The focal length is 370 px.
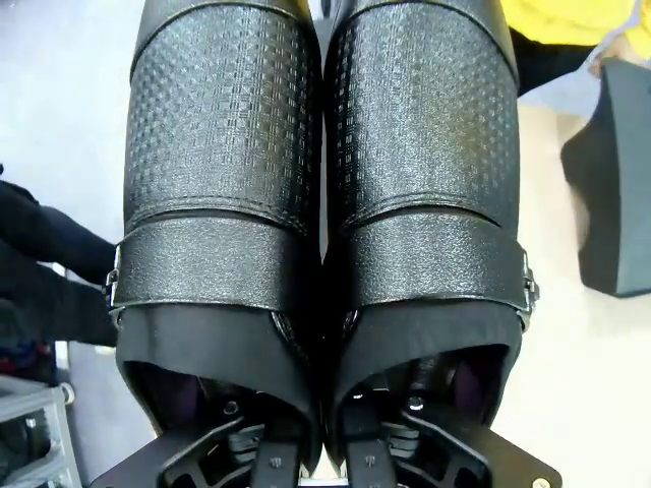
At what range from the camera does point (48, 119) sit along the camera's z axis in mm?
1237

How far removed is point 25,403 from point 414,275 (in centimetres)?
147.0

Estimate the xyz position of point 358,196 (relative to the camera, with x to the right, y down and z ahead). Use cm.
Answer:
(1.0, -1.5, 10.6)

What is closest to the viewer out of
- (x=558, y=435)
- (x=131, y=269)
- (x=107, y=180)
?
(x=131, y=269)

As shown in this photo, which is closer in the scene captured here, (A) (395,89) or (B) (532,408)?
(A) (395,89)

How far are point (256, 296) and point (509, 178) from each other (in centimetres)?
8.5

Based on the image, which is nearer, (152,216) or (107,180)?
(152,216)

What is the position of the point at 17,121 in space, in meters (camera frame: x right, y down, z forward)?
(-1.468, -0.613, 1.244)

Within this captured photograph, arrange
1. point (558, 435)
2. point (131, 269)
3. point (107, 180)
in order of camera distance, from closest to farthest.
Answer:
point (131, 269) → point (558, 435) → point (107, 180)

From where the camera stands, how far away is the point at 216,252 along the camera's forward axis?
3.59 inches

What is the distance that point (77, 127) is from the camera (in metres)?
1.23

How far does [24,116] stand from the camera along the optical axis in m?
1.25

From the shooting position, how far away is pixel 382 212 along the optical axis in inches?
3.95

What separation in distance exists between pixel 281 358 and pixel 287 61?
0.09 metres

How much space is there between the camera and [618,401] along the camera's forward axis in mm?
328

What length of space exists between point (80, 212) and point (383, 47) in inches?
56.71

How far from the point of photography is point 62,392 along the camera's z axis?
3.680 feet

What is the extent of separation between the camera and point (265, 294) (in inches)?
3.68

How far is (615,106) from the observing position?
0.27 metres

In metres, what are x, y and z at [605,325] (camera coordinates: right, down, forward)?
(0.334, 0.091, 0.343)

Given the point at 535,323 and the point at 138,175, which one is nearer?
the point at 138,175

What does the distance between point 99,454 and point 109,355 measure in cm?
46.2

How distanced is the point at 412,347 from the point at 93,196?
56.52 inches
